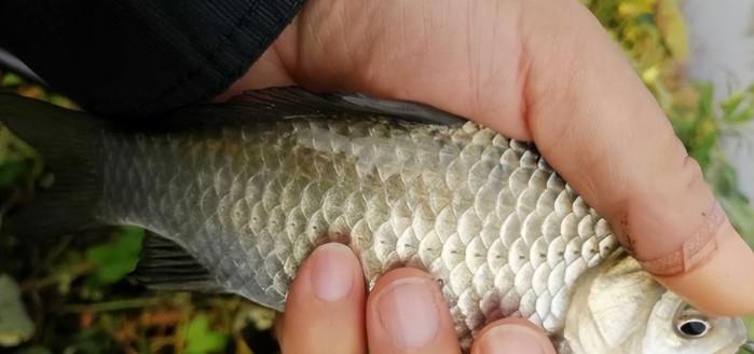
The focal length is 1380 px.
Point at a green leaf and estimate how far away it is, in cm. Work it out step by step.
Position in the image: (115, 256)
Edge pixels: (91, 282), (141, 230)
Size in pixels = √((141 - 91)² + (282 - 230)²) = 72 px
Physical size ≈ 2.4 cm
Depth = focal length · physical size / size in pixels = 1380 · 2.4 / 72 = 46.0 cm
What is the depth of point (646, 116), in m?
0.340
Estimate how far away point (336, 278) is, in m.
0.335
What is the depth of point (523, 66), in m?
0.356
